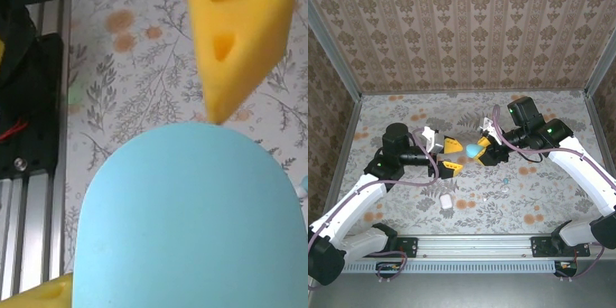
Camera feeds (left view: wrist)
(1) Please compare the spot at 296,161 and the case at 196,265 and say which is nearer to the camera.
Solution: case at 196,265
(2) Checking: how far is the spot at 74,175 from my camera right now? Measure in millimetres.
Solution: 470
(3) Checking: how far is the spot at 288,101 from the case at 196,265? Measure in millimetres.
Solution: 399
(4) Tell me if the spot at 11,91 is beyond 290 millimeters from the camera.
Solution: Yes
